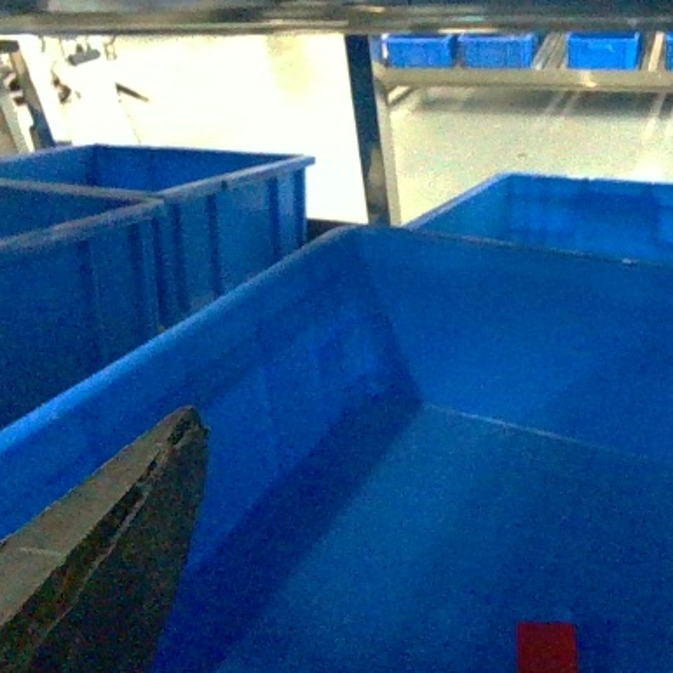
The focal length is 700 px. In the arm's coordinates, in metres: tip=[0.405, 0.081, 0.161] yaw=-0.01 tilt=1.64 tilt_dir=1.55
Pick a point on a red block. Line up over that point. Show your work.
Red block: at (546, 644)
Going straight down, the gripper lands: below the image
Error right in the image: about 0.026 m
Error up in the image: about 0.163 m
Image right, in the arm's axes = (cos(yaw), sin(yaw)) = (cos(-0.01), sin(-0.01)) = (1.000, -0.010)
Image up, in the arm's axes = (-sin(yaw), cos(yaw)) = (0.010, 1.000)
Move = error right * image right + error up * image up = 0.026 * (1.000, -0.010) + 0.163 * (0.010, 1.000) = (0.028, 0.163) m
New position = tip + move = (0.405, 0.081) + (0.028, 0.163) = (0.433, 0.244) m
Distance to move = sqrt(0.028^2 + 0.163^2) = 0.165 m
Lined up before the move (within 0.02 m)? 0.165 >= 0.02, so no
